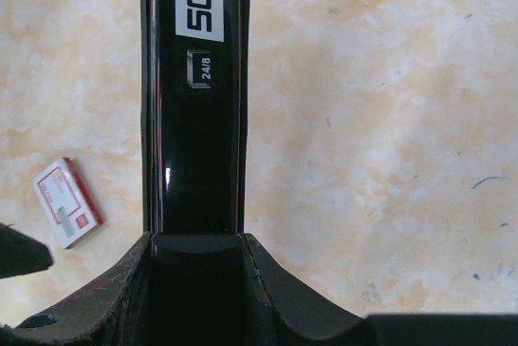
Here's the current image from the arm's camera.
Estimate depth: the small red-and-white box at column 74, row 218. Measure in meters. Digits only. 0.338
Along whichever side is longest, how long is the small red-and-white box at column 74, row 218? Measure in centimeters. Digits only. 6.7
